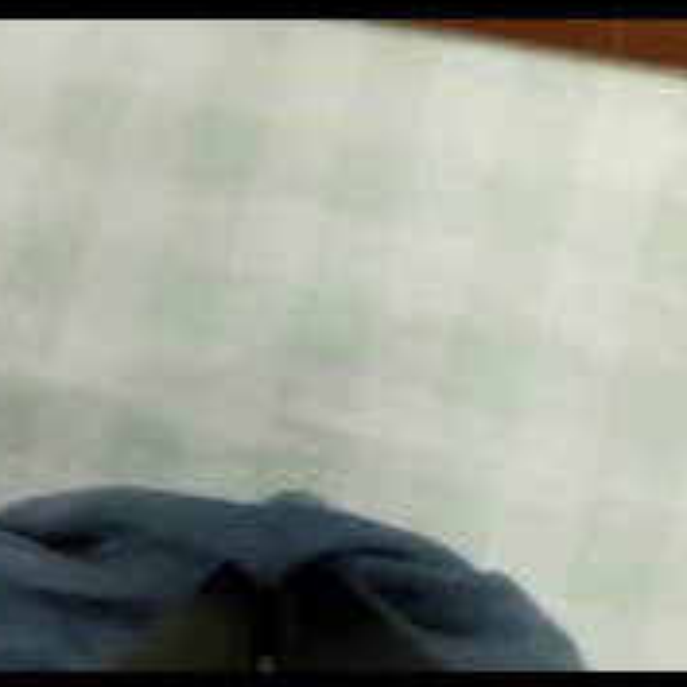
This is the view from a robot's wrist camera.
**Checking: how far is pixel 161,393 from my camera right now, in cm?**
approx. 44.9 cm

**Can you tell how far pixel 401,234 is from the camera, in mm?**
approx. 460 mm

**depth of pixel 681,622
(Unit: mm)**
approx. 421 mm

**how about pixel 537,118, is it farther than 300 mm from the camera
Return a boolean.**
true

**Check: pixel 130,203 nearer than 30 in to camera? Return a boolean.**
true

